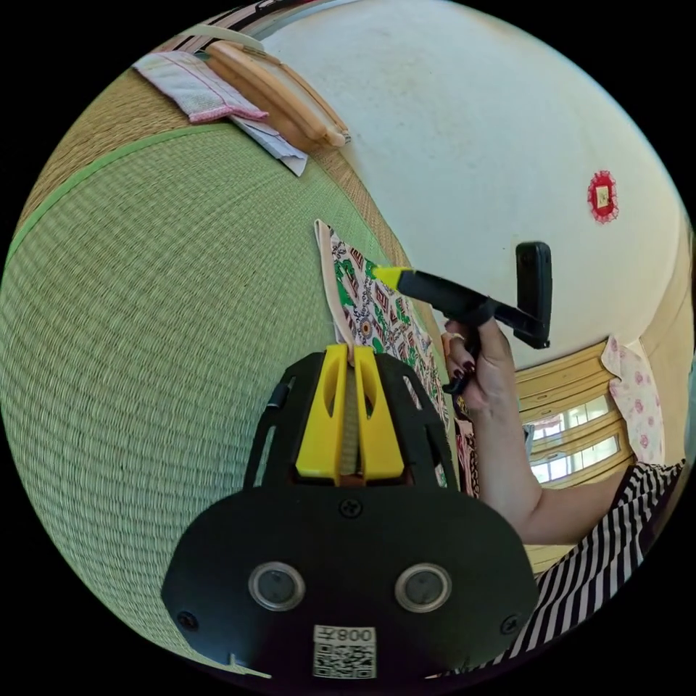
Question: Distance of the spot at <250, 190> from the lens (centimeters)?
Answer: 18.5

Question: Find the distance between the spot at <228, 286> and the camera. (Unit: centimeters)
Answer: 15.2

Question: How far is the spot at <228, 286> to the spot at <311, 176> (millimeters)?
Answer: 368

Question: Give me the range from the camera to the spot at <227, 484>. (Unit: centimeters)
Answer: 11.0

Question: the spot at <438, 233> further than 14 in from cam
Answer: Yes

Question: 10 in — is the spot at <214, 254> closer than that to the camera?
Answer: Yes

